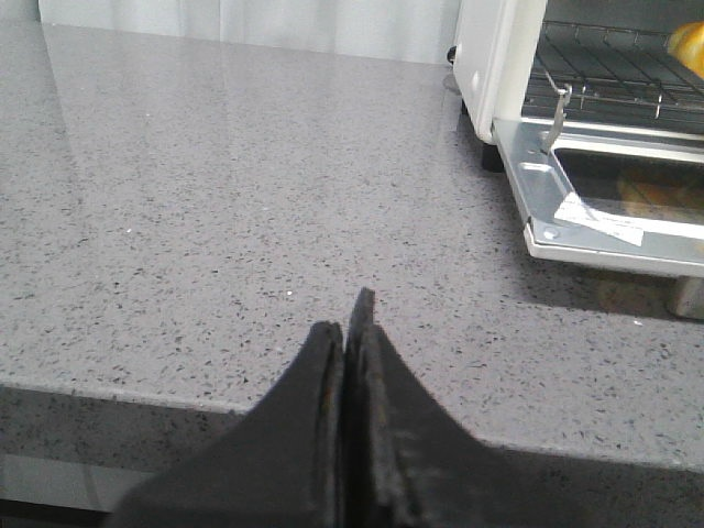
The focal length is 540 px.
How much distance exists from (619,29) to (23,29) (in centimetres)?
72.2

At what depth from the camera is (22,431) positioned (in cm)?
19.5

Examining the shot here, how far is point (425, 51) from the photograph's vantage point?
0.731 metres

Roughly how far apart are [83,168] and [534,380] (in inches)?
11.64

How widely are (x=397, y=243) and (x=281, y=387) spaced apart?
20.8cm

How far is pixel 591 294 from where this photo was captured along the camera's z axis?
0.264m

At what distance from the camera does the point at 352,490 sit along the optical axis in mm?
89

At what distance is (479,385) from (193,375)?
106 mm

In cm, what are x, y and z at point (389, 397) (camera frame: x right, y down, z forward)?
(0.6, 2.5, 8.5)

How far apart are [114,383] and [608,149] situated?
30.7cm

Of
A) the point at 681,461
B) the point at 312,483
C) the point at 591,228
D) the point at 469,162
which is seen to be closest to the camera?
the point at 312,483

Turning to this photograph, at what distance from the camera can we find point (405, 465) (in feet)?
0.213

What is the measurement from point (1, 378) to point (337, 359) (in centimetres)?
14.7

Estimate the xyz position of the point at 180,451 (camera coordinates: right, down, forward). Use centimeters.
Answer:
(-6.1, 7.5, 19.2)

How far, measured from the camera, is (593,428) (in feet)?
0.620

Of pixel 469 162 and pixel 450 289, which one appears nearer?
pixel 450 289

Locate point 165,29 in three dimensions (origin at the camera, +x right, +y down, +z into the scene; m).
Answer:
(-0.256, -0.288, 0.743)

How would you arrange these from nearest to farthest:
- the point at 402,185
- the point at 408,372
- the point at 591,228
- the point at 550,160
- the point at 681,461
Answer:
the point at 408,372, the point at 681,461, the point at 591,228, the point at 550,160, the point at 402,185

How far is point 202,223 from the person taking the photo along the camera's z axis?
0.296 m

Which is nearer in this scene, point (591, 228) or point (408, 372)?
point (408, 372)

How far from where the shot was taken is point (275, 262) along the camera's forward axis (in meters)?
0.267

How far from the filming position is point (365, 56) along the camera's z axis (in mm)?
740

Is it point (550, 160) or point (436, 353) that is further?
point (550, 160)
